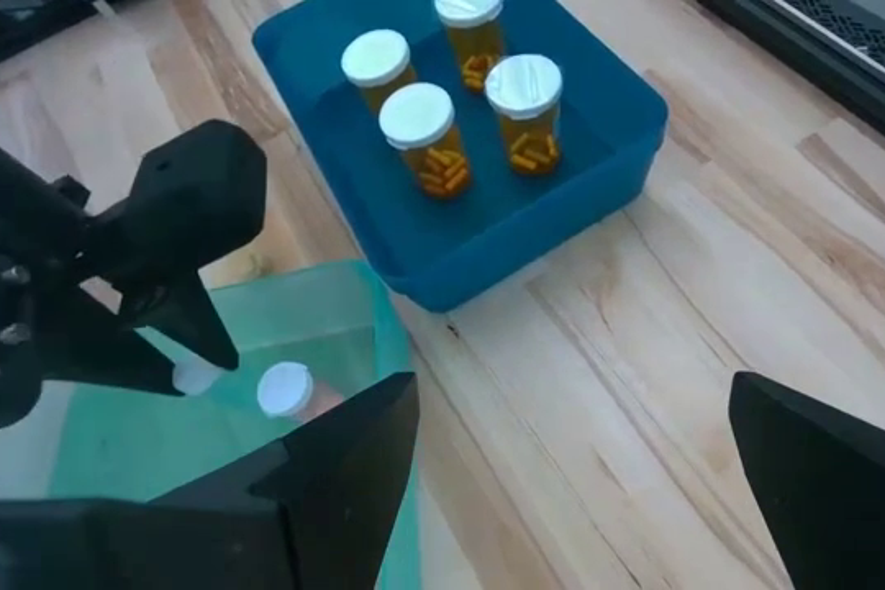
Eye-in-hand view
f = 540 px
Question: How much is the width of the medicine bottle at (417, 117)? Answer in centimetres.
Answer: Approximately 3.8cm.

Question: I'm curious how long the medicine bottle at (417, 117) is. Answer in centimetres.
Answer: I'd guess 7.4cm.

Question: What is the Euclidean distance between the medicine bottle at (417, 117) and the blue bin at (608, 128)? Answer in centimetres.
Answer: That's roughly 12.9cm.

